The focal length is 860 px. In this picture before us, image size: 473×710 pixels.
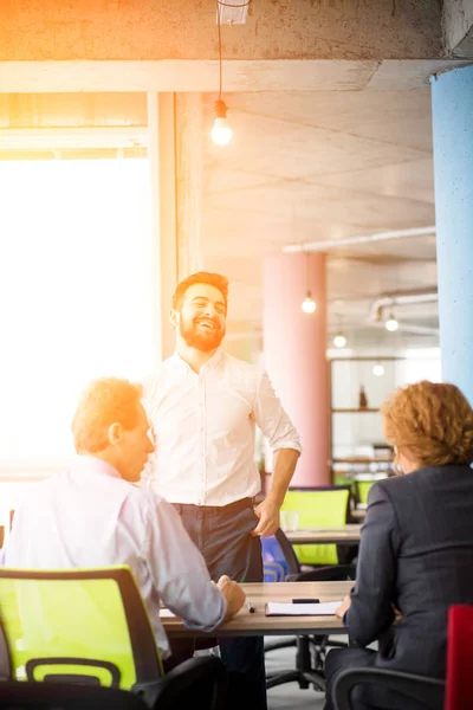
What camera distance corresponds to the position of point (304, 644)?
5.10 metres

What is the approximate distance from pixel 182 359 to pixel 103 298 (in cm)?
139

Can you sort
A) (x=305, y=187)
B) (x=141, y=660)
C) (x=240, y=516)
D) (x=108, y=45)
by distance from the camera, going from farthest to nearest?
1. (x=305, y=187)
2. (x=108, y=45)
3. (x=240, y=516)
4. (x=141, y=660)

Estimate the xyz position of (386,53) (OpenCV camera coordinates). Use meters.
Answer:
(0.77, -1.55, 4.40)

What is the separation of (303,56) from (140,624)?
324 cm

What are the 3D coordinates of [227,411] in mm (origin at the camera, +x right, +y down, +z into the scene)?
(-37, 232, 3539)

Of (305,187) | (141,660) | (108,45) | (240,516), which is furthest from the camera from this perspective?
(305,187)

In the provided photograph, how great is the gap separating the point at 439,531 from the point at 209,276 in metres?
1.75

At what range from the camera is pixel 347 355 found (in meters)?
23.3

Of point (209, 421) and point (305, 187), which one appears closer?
point (209, 421)

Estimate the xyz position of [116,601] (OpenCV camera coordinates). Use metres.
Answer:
(-0.28, 0.57, 1.98)

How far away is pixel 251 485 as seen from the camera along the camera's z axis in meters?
3.46

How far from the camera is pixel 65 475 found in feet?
7.63

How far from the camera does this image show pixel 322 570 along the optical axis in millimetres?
4617

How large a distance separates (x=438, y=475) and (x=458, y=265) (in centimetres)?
248

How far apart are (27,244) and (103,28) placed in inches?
50.9

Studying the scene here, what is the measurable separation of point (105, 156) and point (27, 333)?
1118 millimetres

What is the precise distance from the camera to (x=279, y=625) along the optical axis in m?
2.46

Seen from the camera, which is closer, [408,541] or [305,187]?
[408,541]

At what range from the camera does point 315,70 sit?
14.8ft

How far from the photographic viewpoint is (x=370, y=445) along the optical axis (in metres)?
20.9

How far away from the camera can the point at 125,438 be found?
2.38 m

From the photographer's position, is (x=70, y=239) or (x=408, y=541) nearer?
(x=408, y=541)
